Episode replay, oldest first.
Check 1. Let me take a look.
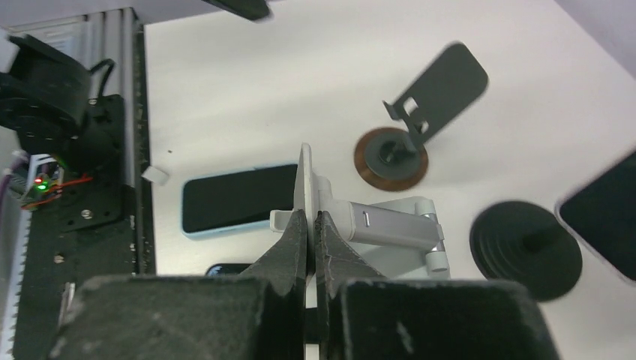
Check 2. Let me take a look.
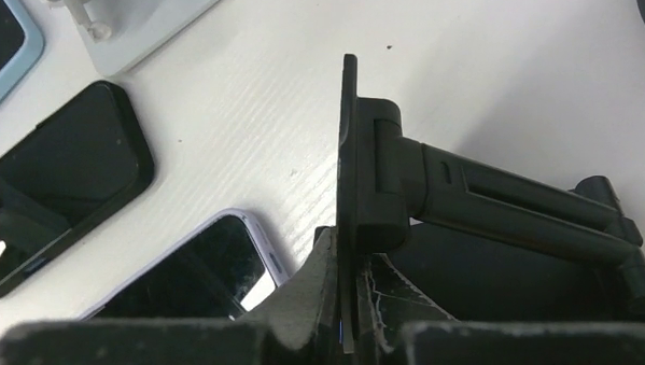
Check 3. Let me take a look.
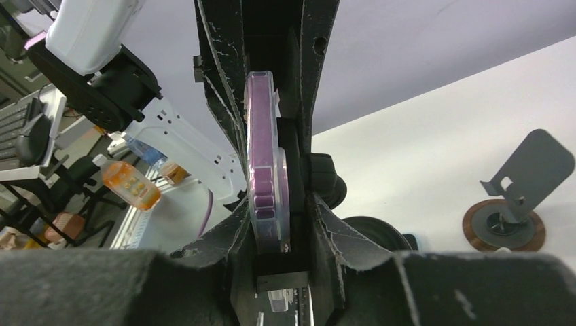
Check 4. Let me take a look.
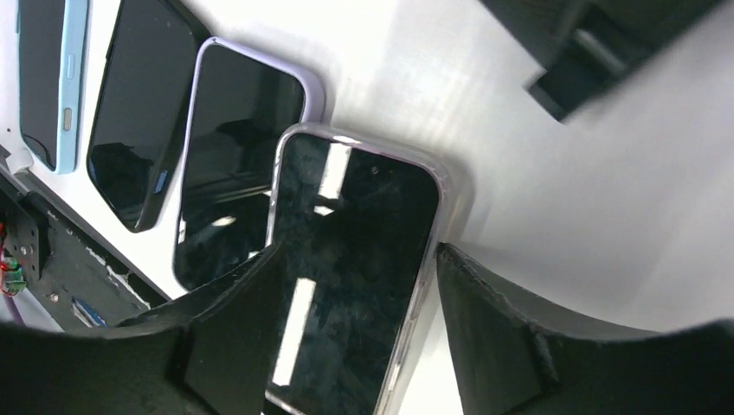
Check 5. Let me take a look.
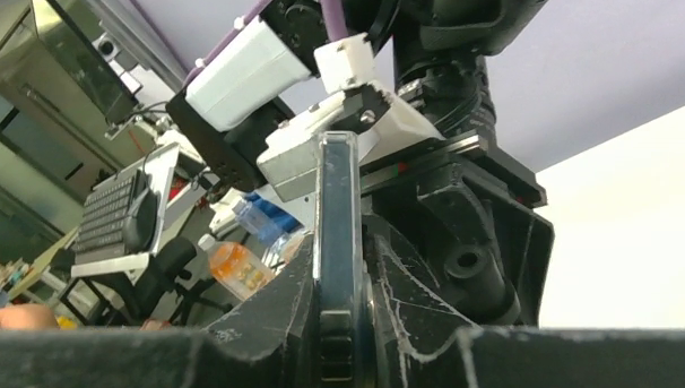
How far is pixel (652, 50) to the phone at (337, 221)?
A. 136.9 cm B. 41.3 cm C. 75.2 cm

C

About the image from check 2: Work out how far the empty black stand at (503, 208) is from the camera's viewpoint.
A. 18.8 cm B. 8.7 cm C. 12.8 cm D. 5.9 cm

C

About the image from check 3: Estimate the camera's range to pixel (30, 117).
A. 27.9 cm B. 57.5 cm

B

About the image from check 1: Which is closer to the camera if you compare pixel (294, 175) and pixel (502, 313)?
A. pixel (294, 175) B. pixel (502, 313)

B

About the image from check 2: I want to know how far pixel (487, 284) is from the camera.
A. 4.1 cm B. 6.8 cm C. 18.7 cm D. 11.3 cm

C

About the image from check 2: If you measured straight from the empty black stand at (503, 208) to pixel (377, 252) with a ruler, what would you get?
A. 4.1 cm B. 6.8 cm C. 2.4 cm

A

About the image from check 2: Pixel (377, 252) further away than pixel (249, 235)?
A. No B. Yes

A

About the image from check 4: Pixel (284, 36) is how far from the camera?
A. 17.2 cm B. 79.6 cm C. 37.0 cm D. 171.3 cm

A

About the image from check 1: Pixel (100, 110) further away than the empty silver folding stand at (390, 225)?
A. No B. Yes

B

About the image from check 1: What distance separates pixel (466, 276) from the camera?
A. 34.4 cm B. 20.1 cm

A

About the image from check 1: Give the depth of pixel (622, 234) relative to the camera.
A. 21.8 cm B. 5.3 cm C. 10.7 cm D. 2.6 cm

A

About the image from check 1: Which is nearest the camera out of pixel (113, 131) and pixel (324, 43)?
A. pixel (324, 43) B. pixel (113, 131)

B

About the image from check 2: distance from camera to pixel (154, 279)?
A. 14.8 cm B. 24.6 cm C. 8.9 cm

B

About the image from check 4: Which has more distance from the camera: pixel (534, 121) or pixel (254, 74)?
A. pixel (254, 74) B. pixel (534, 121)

A

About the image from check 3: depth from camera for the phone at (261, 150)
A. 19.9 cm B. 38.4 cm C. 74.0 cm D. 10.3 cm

D

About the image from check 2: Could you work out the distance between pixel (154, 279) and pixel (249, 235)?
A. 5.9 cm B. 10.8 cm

A

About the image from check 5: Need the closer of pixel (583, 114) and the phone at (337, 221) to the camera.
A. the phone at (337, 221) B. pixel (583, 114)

A

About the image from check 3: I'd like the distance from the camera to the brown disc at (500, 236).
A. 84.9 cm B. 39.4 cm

B

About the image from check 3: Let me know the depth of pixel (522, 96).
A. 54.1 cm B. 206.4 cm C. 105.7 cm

A

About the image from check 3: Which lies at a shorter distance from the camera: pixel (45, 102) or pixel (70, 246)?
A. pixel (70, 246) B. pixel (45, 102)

B

